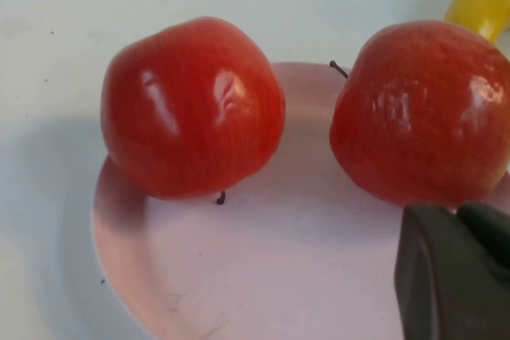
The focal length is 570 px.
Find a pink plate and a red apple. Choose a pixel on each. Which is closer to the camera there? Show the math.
Pink plate: at (289, 263), depth ≈ 24.6 cm
Red apple: at (430, 121), depth ≈ 19.6 cm
Comparison: 19.6 < 24.6
Closer: red apple
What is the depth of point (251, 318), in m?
0.23
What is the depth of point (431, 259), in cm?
8.9
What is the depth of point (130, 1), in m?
0.41
